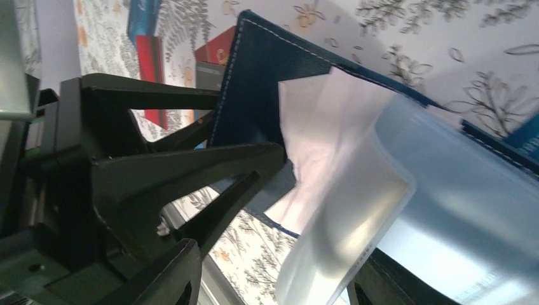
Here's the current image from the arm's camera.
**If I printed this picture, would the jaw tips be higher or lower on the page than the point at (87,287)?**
Higher.

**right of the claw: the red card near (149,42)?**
No.

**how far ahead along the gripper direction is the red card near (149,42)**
Approximately 7.8 inches.

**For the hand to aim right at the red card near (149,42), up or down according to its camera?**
Up.

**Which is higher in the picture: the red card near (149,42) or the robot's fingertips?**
The red card near (149,42).

